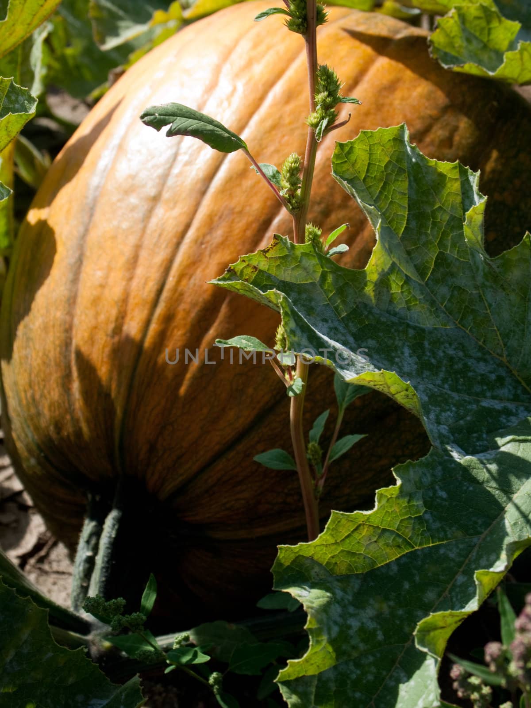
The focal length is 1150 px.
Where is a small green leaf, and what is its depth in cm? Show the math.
Position in the image: (193, 126)
Endpoints: (144, 110), (246, 146)
Span in pixels = sqrt((246 - 144)^2 + (146 - 110)^2) = 108 px
Real span ≈ 5.4 cm
Depth = focal length * real span / span in pixels = 1150 * 5.4 / 108 = 57.5 cm
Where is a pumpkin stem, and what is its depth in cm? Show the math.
Position in the image: (87, 549)
Endpoints: (74, 610), (100, 494)
Span in pixels = sqrt((100 - 74)^2 + (610 - 494)^2) = 119 px
Real span ≈ 7.5 cm
Depth = focal length * real span / span in pixels = 1150 * 7.5 / 119 = 72.5 cm
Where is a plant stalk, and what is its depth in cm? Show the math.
Position in the image: (302, 456)
Endpoints: (298, 357), (312, 540)
Span in pixels = sqrt((312 - 298)^2 + (540 - 357)^2) = 184 px
Real span ≈ 10.0 cm
Depth = focal length * real span / span in pixels = 1150 * 10.0 / 184 = 62.5 cm
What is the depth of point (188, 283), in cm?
69.8
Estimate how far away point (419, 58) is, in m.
0.74
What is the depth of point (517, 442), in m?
0.60
